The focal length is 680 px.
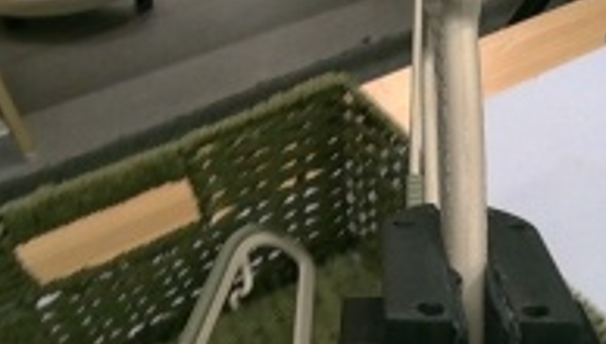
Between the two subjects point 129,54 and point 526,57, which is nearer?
point 526,57

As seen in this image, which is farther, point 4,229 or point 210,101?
point 210,101

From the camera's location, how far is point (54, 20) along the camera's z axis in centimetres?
192.2

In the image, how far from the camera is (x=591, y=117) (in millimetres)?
502

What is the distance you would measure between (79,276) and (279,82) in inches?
52.25

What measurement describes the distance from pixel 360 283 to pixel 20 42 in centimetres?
168.5

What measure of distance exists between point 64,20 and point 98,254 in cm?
161.8

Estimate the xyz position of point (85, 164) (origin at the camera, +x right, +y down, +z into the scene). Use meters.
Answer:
(-0.440, -0.013, 1.462)

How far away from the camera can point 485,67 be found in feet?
1.945

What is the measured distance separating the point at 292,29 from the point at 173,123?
456 mm

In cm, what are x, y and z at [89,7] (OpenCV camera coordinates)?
(-53.6, -41.3, 183.8)

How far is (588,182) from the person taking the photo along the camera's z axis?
448mm

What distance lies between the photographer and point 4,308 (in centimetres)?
32.1

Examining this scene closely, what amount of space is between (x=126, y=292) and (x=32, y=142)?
127.3 cm

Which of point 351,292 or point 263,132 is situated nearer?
point 263,132

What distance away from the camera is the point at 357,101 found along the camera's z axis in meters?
0.339

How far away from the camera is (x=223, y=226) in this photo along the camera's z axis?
0.360 meters

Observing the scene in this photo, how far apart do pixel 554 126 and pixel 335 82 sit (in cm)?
22.9

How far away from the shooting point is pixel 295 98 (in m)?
0.341

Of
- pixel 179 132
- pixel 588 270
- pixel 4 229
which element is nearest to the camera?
pixel 4 229

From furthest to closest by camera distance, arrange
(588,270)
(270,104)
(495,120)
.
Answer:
(495,120)
(588,270)
(270,104)

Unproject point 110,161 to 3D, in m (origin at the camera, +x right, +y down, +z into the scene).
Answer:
(-0.392, -0.019, 1.468)

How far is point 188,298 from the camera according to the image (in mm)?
376
